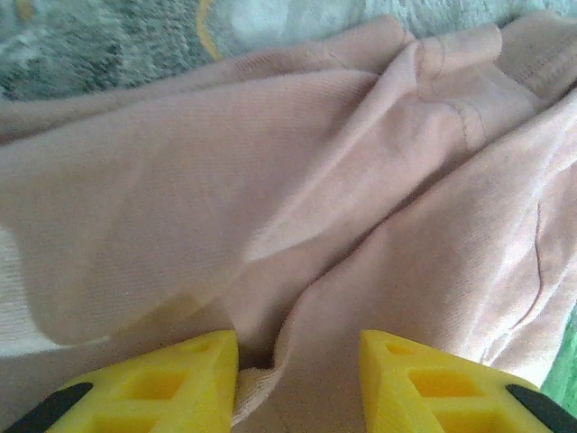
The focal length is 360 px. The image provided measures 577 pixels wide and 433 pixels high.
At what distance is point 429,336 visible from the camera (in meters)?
0.11

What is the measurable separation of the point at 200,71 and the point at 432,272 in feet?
0.29

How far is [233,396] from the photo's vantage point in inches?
3.59

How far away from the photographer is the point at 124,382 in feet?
0.22

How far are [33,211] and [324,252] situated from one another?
0.07m

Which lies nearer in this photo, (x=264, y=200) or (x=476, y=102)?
(x=264, y=200)

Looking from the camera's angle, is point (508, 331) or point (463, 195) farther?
point (508, 331)

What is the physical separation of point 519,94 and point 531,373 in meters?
0.15

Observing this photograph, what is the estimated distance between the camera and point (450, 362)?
72 mm

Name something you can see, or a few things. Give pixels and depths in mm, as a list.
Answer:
- t-shirt (315, 180): 91 mm

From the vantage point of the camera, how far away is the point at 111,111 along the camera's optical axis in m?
0.07

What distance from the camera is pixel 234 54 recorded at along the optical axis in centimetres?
7.9

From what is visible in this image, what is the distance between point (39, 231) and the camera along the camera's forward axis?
0.223ft

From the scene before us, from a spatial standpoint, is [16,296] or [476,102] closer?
[16,296]

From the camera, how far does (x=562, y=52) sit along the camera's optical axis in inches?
5.05

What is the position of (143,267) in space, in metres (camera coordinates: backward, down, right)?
(-0.079, 0.011, -0.034)

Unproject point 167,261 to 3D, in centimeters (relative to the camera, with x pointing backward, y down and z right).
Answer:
(-8.1, 1.0, -2.9)

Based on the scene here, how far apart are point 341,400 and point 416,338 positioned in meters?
0.03
